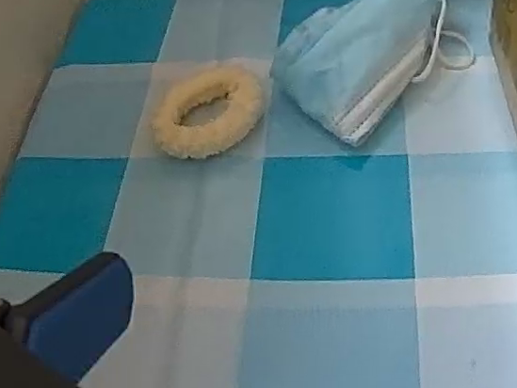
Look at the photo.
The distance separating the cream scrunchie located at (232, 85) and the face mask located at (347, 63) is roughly 4.8 centimeters.
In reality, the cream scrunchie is 4.7 centimeters wide.
